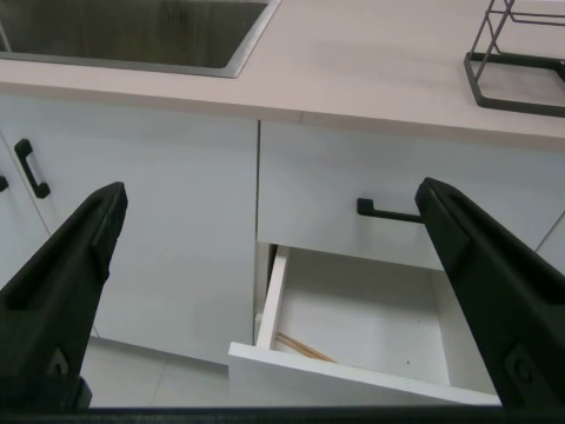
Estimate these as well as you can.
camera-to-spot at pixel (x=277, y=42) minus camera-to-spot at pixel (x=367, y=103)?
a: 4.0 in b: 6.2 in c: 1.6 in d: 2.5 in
b
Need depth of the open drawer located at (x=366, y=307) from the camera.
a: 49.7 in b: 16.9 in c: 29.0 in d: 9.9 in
c
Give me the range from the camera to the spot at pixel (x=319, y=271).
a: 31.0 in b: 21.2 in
a
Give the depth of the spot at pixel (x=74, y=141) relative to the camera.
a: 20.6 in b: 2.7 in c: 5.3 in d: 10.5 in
a
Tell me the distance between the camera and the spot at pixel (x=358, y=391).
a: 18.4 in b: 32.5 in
a
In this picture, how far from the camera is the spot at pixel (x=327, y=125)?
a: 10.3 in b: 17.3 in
b
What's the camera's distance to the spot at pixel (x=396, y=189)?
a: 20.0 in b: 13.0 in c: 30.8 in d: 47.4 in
a
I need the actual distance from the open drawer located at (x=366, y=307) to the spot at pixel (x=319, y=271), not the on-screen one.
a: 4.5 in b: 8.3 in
a
